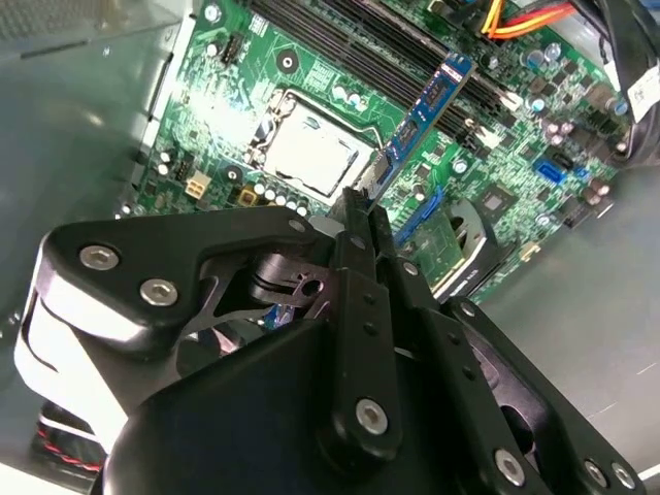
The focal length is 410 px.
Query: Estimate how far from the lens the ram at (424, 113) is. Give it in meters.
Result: Roughly 0.150 m.
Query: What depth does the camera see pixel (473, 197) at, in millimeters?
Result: About 251 mm from the camera.
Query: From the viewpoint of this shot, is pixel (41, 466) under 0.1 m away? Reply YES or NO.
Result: NO
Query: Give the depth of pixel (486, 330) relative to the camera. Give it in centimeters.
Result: Looks like 11.5 cm.
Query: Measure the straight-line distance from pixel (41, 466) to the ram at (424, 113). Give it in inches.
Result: Around 8.0 in.
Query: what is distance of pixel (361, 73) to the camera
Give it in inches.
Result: About 8.4 in.
